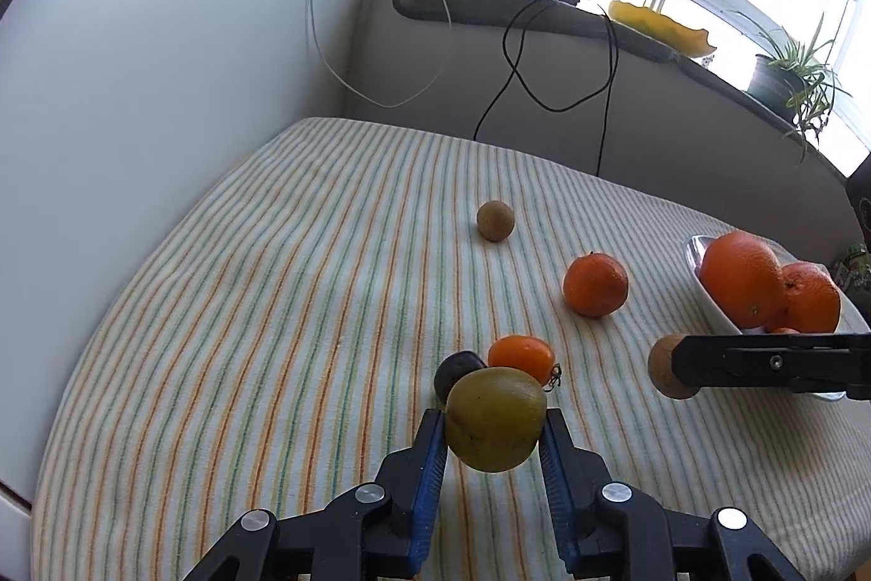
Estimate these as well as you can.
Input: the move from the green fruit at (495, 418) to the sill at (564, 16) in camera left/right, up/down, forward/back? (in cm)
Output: right: 9.8 cm, then up: 44.5 cm, then forward: 30.4 cm
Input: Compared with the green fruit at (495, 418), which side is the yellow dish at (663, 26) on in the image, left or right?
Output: right
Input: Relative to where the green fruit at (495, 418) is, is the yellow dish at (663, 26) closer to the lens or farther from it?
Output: farther
